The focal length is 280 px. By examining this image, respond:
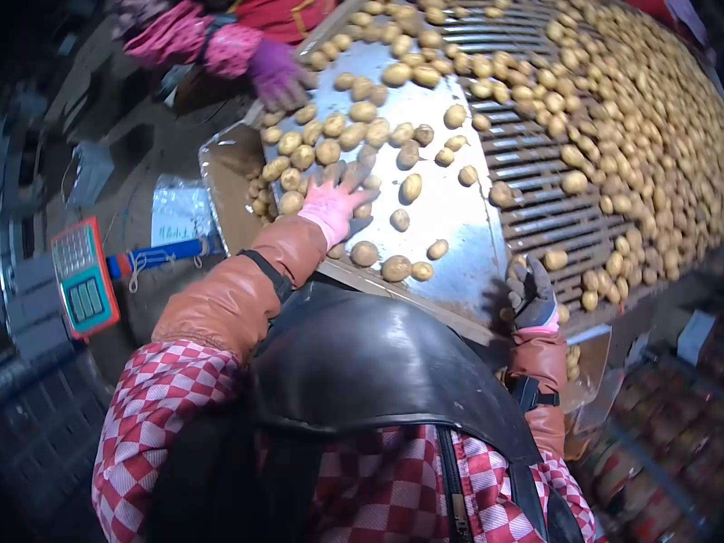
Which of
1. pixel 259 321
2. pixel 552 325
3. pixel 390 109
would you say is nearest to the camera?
pixel 259 321

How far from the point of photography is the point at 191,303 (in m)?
0.258

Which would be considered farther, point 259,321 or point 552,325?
point 552,325

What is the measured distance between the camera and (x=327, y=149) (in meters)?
0.486

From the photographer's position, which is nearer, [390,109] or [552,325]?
[552,325]

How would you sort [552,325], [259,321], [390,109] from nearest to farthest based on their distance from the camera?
[259,321]
[552,325]
[390,109]

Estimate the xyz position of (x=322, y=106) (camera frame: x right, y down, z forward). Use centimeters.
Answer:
(-8.7, -34.5, 50.7)

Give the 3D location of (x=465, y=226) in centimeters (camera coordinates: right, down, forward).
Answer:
(21.1, -9.2, 53.5)

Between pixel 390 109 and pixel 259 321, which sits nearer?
pixel 259 321

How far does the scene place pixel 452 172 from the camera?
20.23 inches

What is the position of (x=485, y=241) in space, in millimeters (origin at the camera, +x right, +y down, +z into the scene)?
(254, -63, 535)

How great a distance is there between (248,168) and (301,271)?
62.4 cm

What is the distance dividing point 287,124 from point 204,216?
2.636 feet

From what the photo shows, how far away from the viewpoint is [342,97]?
19.53 inches

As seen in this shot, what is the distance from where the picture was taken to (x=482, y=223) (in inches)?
20.92

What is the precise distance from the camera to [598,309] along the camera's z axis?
0.505m

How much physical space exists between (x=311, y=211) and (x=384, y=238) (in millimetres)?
167

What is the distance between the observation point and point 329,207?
1.487 feet

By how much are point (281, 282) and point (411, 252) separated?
0.274 m

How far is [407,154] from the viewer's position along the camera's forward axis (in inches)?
18.94

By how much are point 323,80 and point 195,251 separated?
2.400ft

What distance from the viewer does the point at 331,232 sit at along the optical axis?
44.7 cm

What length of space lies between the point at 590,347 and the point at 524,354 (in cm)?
48.3
